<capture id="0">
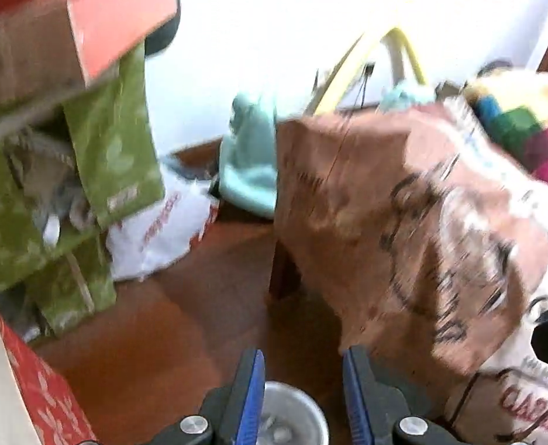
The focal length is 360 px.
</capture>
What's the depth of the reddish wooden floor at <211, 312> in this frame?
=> approx. 83.2 cm
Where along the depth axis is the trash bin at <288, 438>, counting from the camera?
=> approx. 60.5 cm
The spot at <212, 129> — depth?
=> approx. 116.3 cm
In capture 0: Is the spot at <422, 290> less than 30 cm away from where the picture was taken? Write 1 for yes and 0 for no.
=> 0
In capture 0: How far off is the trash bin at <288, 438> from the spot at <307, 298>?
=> approx. 36.9 cm
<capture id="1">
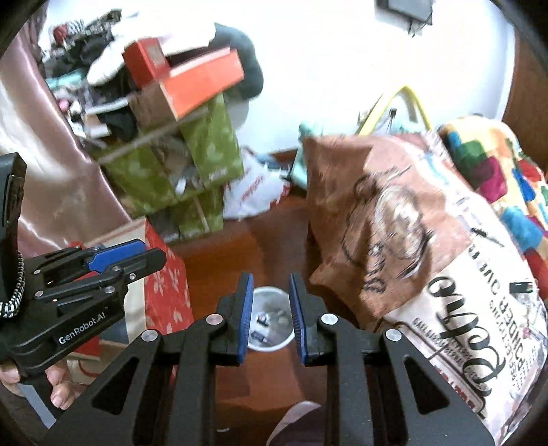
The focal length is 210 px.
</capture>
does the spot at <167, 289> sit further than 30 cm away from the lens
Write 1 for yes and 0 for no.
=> 1
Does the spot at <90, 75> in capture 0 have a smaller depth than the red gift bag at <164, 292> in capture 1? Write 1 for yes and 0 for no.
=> 1
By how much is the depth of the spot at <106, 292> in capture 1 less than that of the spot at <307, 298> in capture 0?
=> 80.7 cm
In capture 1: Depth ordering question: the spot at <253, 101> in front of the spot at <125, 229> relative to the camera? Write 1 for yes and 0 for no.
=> 0
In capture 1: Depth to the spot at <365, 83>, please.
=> approx. 88.1 cm
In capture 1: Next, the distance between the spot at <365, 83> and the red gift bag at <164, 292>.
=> approx. 134.7 cm
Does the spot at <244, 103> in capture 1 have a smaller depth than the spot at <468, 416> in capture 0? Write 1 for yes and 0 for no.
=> 0
